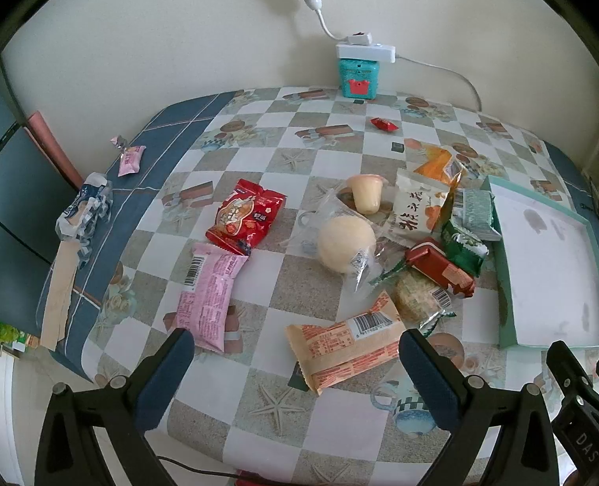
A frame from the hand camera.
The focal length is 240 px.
[INFO] the surface at 411,73 or the orange snack packet at 346,341 nearer camera: orange snack packet at 346,341
[INFO] the counter at 257,384 camera range (mm): 189
[INFO] farther object (the surface at 444,338 | the surface at 238,243): surface at 238,243
[INFO] Euclidean the surface at 411,73–the surface at 238,243 (mm): 519
[INFO] distance from the counter at 257,384 to the orange snack packet at 346,341 (mm): 92
[INFO] the surface at 470,118 camera range (mm): 383
[INFO] Euclidean distance the surface at 389,263 to the surface at 153,386 (mm): 232
